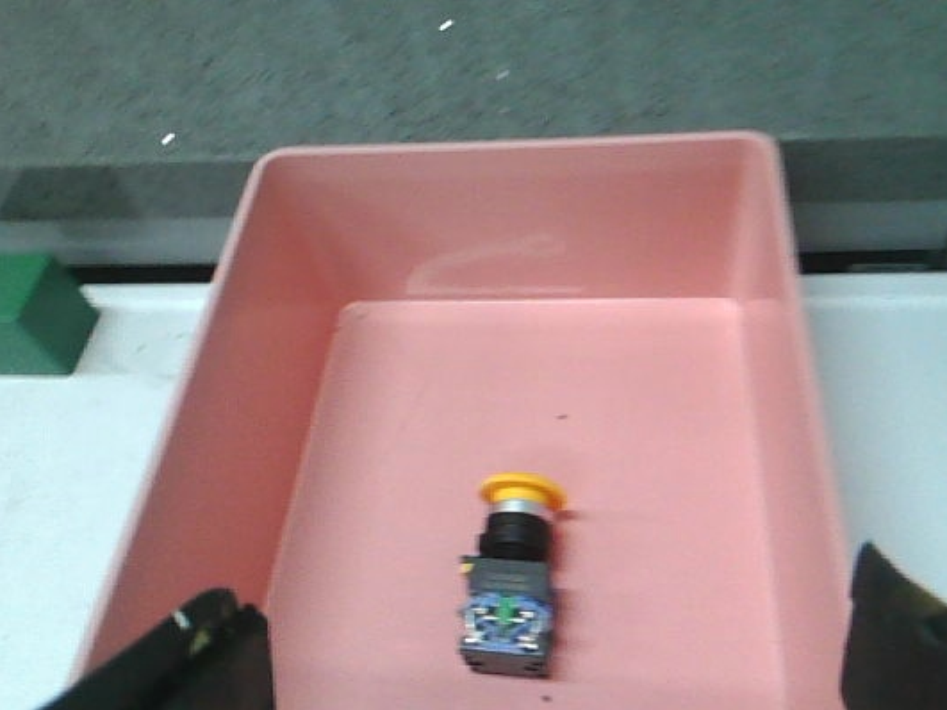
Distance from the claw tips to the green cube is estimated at 0.430 m.
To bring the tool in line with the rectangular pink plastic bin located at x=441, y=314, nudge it left.
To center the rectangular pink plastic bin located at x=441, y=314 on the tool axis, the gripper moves 0.055 m to the left and 0.050 m down.
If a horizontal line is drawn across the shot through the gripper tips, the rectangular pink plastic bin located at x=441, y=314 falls above it.
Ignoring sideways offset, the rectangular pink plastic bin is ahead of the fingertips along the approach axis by 0.363 m.
